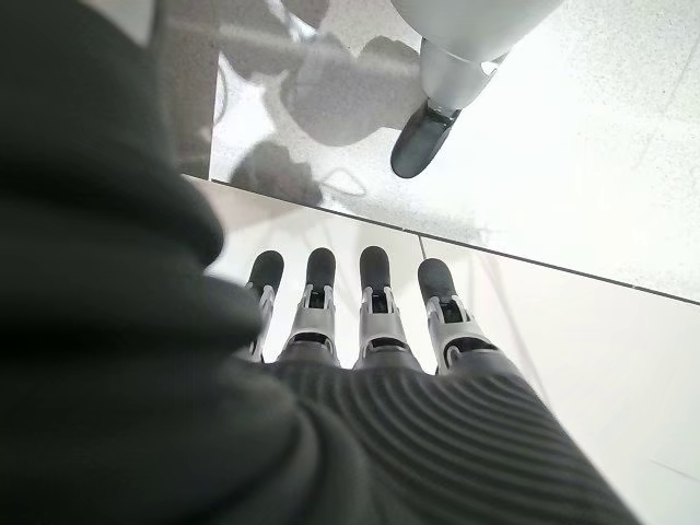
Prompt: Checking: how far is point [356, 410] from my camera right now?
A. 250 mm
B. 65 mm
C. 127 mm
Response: B

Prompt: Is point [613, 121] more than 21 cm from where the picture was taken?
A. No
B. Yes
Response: B

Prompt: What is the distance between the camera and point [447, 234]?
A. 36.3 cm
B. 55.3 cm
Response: B

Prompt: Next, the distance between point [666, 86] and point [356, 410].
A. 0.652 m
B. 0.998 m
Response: A

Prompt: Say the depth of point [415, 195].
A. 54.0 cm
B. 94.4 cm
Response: A

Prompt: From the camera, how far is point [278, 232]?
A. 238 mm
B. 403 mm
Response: B

